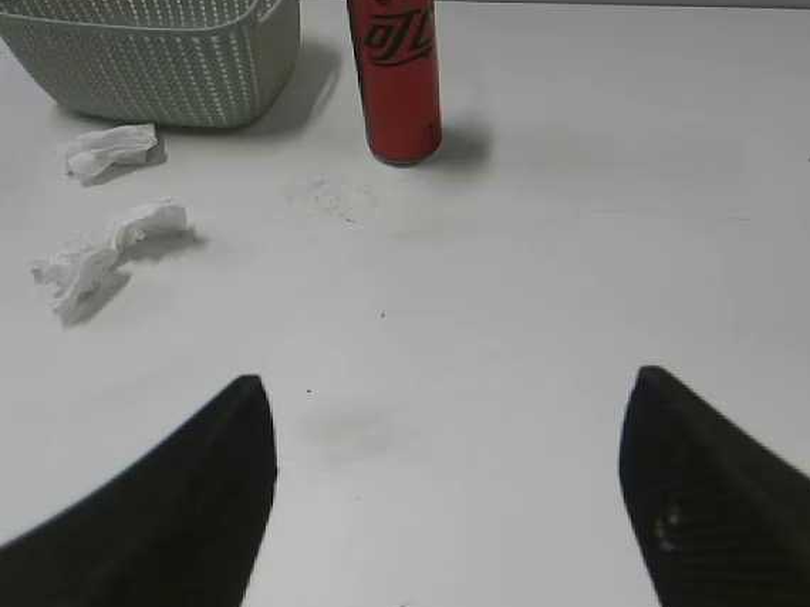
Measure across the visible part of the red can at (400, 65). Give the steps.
Real size ≈ 5.4 cm
Opposite edges: (357, 68), (437, 64)
Size in the image = sqrt((437 - 357)^2 + (68 - 64)^2) = 80 px
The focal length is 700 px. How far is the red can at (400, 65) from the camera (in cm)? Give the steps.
Depth = focal length * real size / size in the image = 700 * 5.4 / 80 = 47.3 cm
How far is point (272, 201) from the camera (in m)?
0.505
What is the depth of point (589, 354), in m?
0.403
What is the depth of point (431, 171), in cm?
51.6
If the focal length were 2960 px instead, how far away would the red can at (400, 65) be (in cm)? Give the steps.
Depth = focal length * real size / size in the image = 2960 * 5.4 / 80 = 199.8 cm
